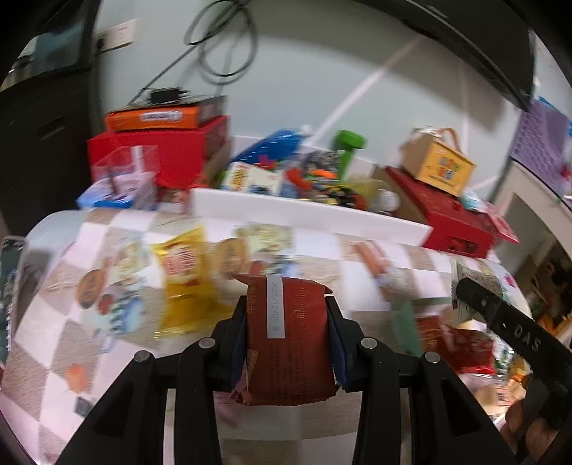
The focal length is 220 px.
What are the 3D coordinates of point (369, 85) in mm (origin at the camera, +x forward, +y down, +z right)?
(422, -413, 219)

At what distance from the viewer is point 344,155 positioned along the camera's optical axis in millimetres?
514

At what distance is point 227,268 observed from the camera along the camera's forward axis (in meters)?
0.23

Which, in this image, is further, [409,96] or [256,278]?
[409,96]

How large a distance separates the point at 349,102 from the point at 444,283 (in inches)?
18.68

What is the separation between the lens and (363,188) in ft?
1.56

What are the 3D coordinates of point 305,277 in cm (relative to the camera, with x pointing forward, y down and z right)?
(24.3, 3.5, 2.3)

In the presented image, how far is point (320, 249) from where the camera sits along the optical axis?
272 millimetres

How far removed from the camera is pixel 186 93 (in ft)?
1.20

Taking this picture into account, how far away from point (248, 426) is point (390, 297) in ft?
0.71

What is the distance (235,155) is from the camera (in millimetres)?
542

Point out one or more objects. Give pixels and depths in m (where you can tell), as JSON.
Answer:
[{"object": "checkered tablecloth", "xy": [54, 322]}, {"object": "yellow snack bag", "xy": [182, 272], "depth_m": 0.163}, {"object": "dark red snack packet", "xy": [291, 340], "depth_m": 0.093}, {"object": "phone", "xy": [9, 297]}, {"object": "table stand red boxes", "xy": [161, 150], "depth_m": 0.344}]

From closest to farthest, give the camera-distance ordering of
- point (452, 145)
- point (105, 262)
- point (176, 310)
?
point (176, 310) → point (105, 262) → point (452, 145)

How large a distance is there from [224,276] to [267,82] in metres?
0.48

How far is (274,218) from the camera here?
31.1cm

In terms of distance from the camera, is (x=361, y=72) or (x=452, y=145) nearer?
(x=361, y=72)

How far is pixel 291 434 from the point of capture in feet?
0.42

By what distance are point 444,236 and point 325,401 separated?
44.8cm
